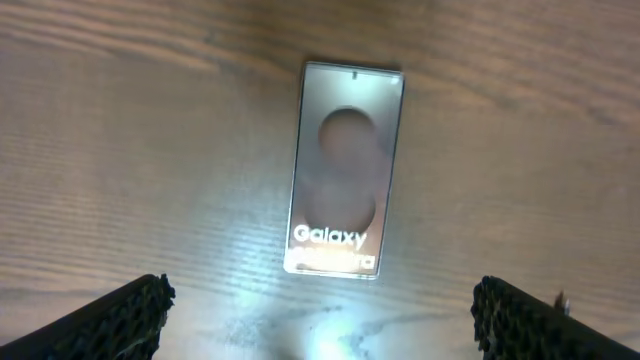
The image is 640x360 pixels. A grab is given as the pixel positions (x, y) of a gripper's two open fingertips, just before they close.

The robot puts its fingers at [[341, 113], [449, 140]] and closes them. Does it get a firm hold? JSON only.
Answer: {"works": false, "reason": "finger_hits_object"}

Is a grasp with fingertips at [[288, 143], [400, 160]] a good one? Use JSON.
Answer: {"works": true}

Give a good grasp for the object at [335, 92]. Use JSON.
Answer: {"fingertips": [[285, 183], [393, 206]]}

